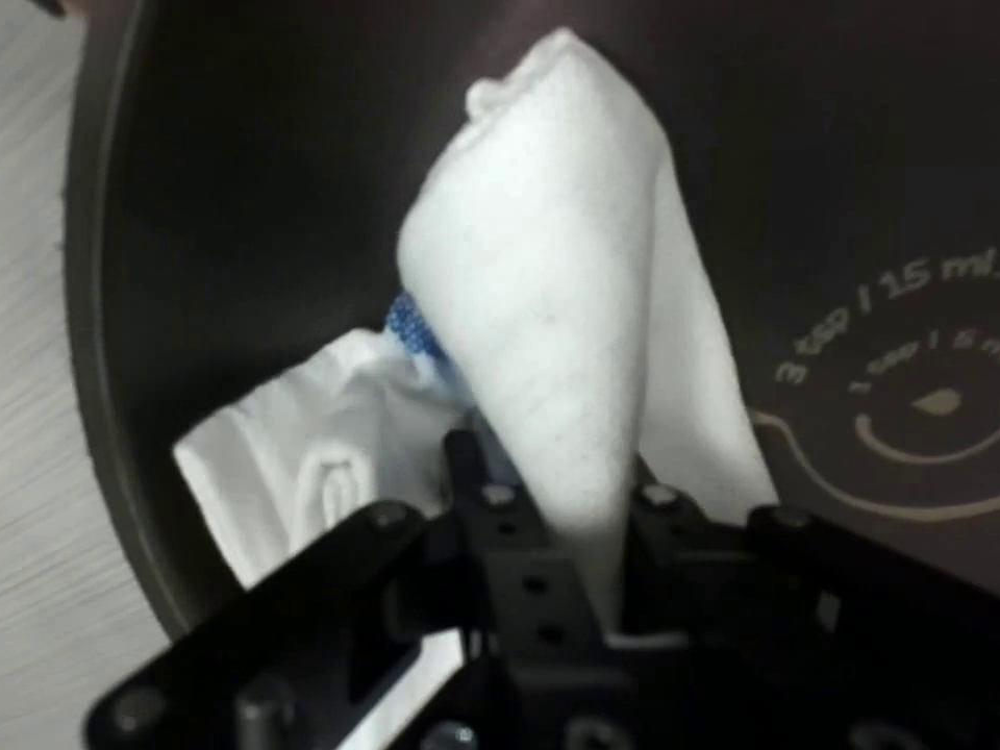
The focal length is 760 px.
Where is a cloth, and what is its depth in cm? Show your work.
Location: (557, 288)
Edge pixels: (474, 393), (699, 260)
Apparent size = √((699 − 474)² + (393 − 260)²) = 261 px
Actual size ≈ 5.0 cm
Depth = focal length × actual size ÷ apparent size = 760 × 5.0 ÷ 261 = 14.6 cm
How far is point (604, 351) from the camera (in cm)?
13.2
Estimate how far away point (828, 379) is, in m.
0.150
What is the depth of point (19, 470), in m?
0.229
